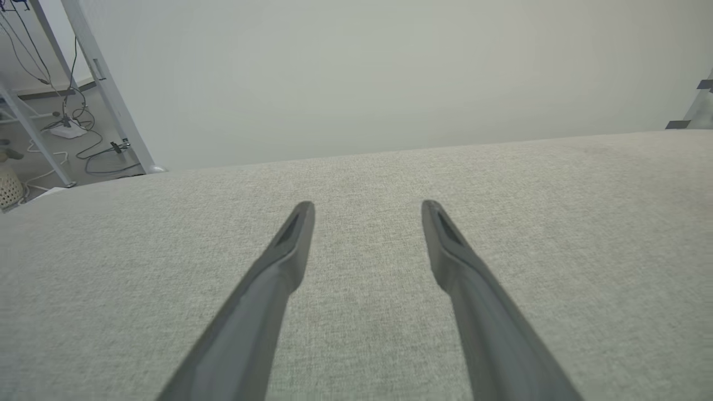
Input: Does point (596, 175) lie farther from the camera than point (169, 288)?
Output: Yes.
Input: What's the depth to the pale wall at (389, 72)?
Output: Roughly 473 millimetres.
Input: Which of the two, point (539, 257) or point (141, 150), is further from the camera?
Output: Point (141, 150).
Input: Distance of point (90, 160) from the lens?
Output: Roughly 1178 millimetres.
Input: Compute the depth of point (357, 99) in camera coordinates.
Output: Roughly 497 millimetres.
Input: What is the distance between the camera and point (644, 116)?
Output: Roughly 563 millimetres.
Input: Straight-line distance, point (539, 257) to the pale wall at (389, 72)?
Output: Roughly 396 millimetres.
